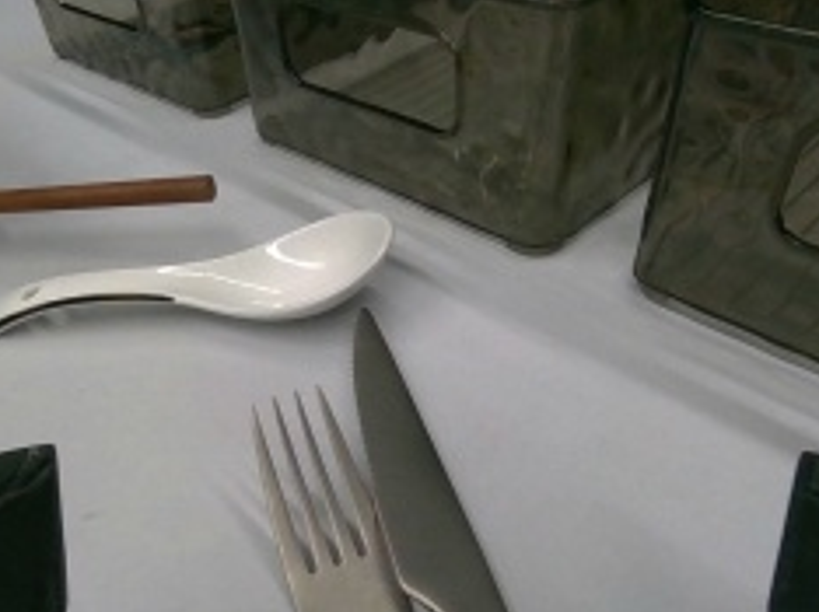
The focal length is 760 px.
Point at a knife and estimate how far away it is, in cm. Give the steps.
Pixel: (446, 571)
Edges: (420, 604), (487, 573)
Size in pixels = √((487 − 420)² + (604 − 573)²) = 74 px
Physical size ≈ 1.6 cm
Distance = focal length × physical size ÷ size in pixels = 760 × 1.6 ÷ 74 = 16.4 cm
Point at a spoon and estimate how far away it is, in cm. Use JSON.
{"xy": [285, 281], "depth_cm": 22.5}
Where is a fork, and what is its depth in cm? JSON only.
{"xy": [351, 603], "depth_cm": 16.1}
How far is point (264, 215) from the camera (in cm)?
27.6
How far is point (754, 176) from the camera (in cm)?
17.9
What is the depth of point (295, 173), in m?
0.295
